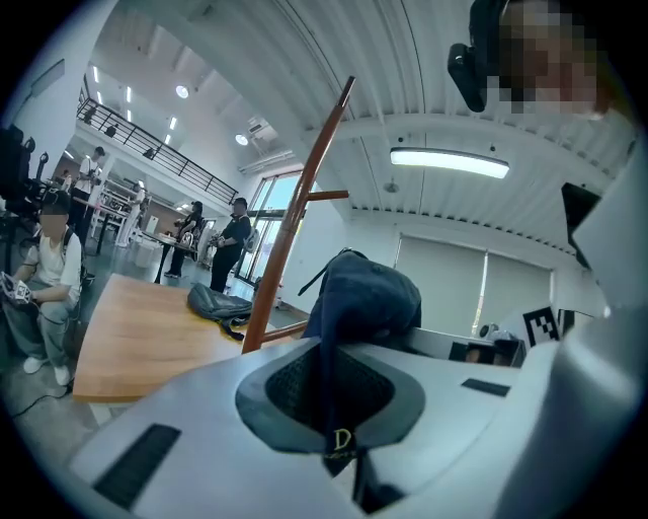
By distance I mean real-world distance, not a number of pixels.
How far would I have to move to get from the spot at (x=263, y=224) to the spot at (x=415, y=226) in a straight line? Answer in a sentence. The Euclidean distance from the spot at (x=263, y=224) to the spot at (x=415, y=226) measures 4.89 m.
Could you estimate how far the spot at (x=207, y=172) is from the camera? Answer in a sentence. The depth at the spot at (x=207, y=172) is 4.96 m.
How much distance lies between the spot at (x=416, y=176) and the spot at (x=264, y=146), point to point? Answer in a sentence. The direct distance between the spot at (x=416, y=176) and the spot at (x=264, y=146) works out to 6.23 m.
For this image, determine the depth of the spot at (x=416, y=176). Answer in a sentence. The camera sees the spot at (x=416, y=176) at a depth of 1.80 m.
